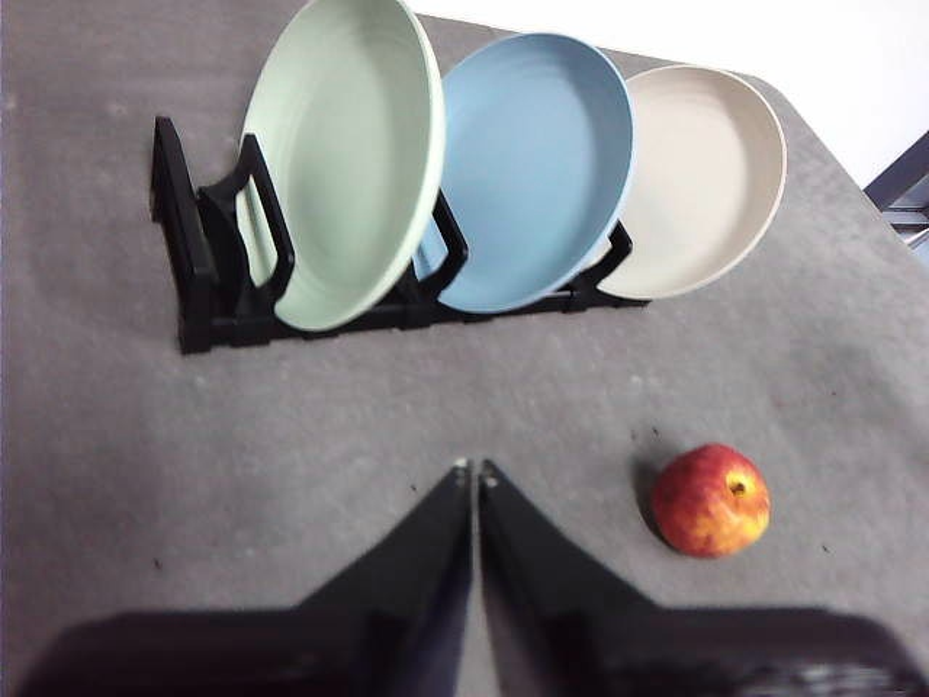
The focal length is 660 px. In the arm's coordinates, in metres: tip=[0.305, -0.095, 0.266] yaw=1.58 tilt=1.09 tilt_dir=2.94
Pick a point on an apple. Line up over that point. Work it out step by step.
Apple: pixel (710, 501)
Spot straight below the gripper: below the picture
Error right in the picture: about 0.247 m
Error up in the picture: about 0.138 m
Picture right, in the arm's axes = (cos(yaw), sin(yaw)) = (cos(1.58), sin(1.58)) = (-0.009, 1.000)
Picture up, in the arm's axes = (-sin(yaw), cos(yaw)) = (-1.000, -0.009)
Move = error right * picture right + error up * picture up = 0.247 * (-0.009, 1.000) + 0.138 * (-1.000, -0.009) = (-0.140, 0.246) m
Goal = tip + move = (0.305, -0.095) + (-0.140, 0.246) = (0.165, 0.151) m
Distance to move = sqrt((-0.140)^2 + 0.246^2) = 0.283 m
Lined up already (within 0.02 m)? 0.283 >= 0.02, so no
